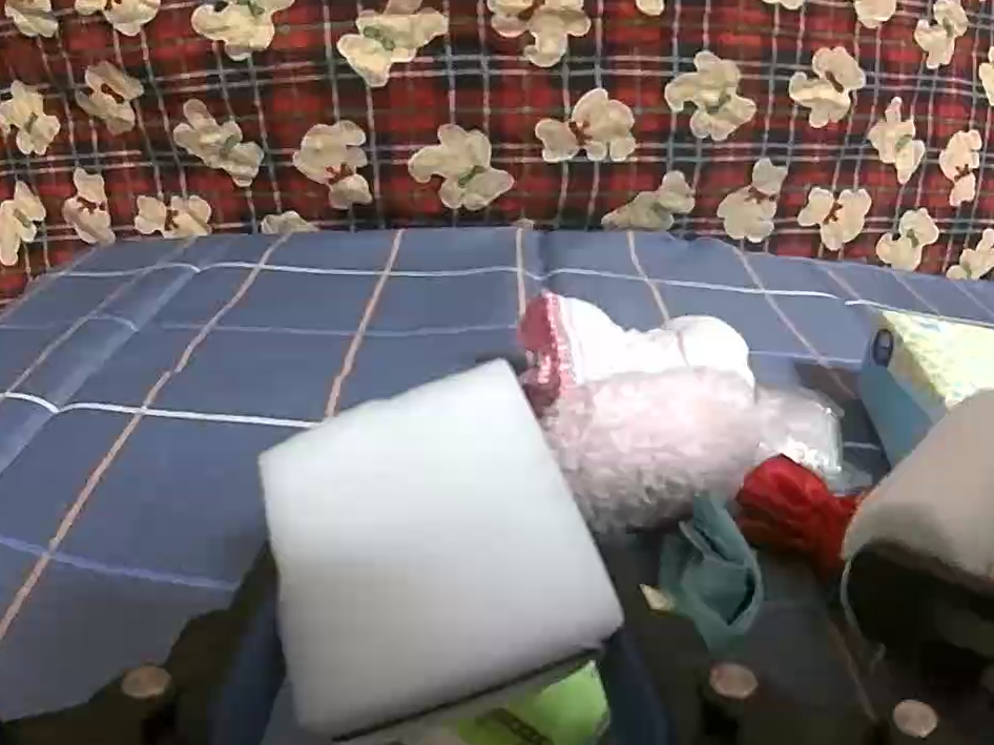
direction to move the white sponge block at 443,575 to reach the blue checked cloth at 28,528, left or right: left
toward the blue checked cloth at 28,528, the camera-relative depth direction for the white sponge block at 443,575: farther
